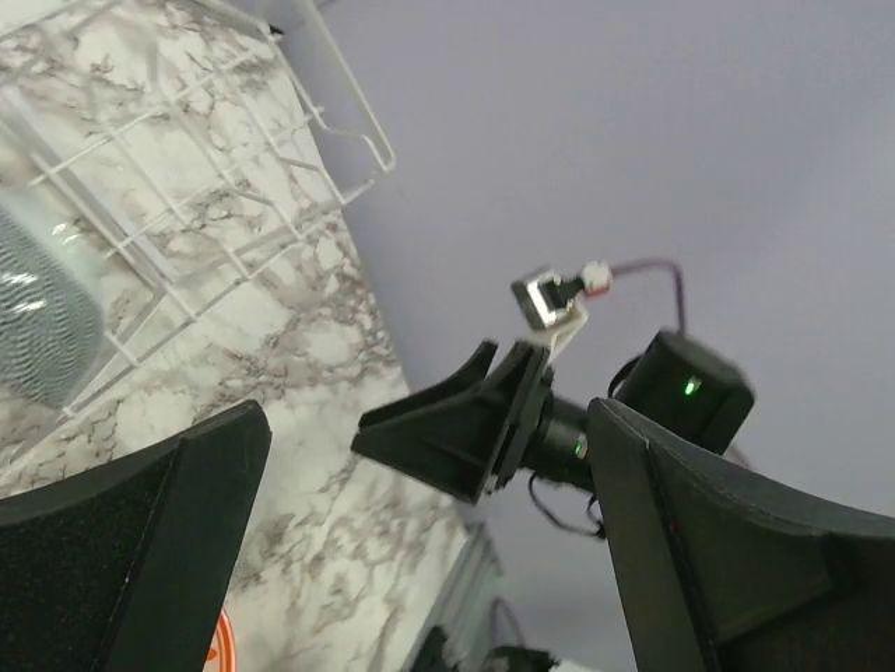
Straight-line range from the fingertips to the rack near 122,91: 43 centimeters.
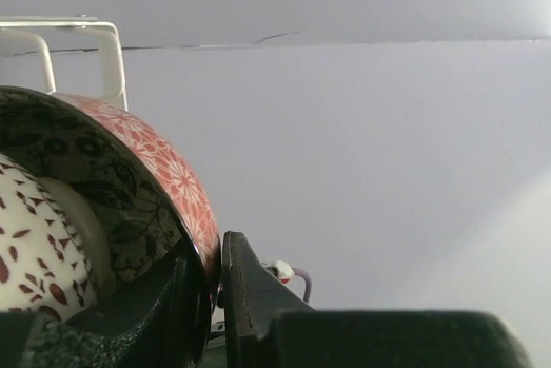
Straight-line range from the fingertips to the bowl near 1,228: 7 centimeters.
